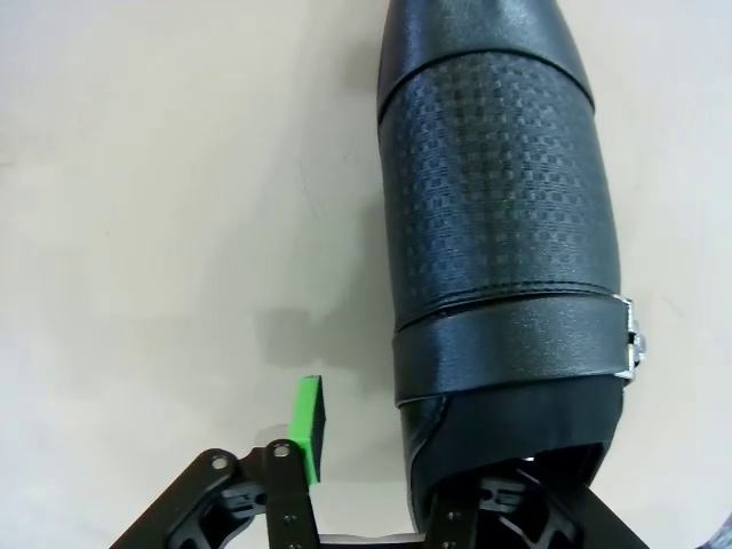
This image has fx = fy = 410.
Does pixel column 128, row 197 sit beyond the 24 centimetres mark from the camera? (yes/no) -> No.
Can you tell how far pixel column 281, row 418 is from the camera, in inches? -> 8.1 inches.
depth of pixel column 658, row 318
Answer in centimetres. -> 19.1 centimetres.
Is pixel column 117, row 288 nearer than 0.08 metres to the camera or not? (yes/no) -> No.
